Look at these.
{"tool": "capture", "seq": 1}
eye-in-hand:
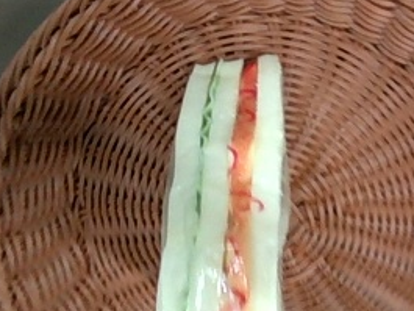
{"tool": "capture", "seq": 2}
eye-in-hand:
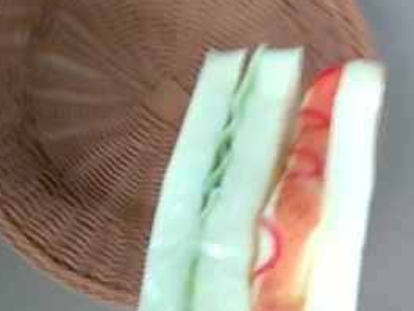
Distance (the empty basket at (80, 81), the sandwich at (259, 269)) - 36.6 cm
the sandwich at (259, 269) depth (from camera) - 11.8 cm
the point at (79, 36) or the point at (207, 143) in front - The point at (207, 143)
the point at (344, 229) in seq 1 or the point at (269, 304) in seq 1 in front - The point at (269, 304) in seq 1
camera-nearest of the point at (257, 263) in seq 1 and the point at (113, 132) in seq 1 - The point at (257, 263) in seq 1
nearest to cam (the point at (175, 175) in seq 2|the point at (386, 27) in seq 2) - The point at (175, 175) in seq 2
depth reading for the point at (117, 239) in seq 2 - 47.8 cm
